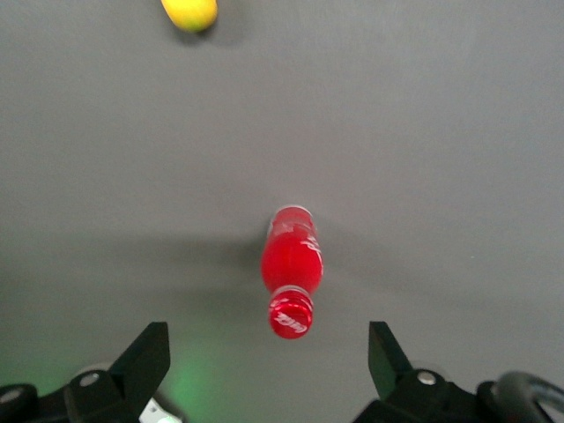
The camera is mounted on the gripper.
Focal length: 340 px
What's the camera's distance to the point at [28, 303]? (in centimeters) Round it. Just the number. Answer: 41
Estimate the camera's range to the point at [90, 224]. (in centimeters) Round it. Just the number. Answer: 38
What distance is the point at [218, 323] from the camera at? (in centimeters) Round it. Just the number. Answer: 42
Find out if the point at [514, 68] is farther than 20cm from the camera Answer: Yes.
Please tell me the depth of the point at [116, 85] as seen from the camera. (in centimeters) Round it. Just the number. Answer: 34
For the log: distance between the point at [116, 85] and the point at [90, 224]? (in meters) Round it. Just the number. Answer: 0.16
